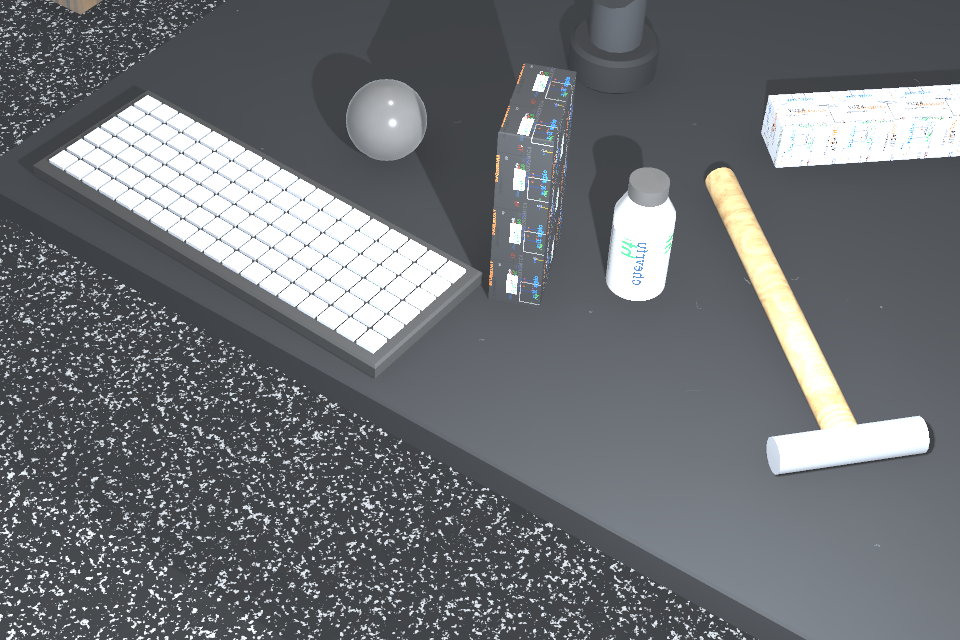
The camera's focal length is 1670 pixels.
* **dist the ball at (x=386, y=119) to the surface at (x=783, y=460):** 0.43 metres
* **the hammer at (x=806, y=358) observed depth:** 1.21 metres
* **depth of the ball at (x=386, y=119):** 1.34 metres
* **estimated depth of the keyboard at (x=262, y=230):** 1.30 metres
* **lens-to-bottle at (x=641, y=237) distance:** 1.23 metres
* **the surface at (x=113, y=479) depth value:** 2.11 metres
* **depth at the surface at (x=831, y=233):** 1.34 metres
